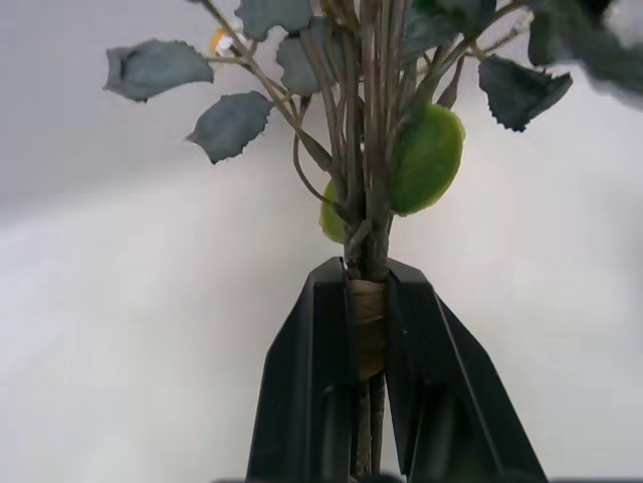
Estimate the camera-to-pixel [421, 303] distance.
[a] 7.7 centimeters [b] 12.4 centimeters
a
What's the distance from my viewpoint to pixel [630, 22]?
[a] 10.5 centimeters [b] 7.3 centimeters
b
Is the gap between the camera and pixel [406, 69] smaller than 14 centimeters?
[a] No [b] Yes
b
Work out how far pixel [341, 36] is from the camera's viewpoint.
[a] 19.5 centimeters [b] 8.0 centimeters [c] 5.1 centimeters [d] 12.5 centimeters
b
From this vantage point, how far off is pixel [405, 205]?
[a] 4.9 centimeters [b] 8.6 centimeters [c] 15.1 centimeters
b
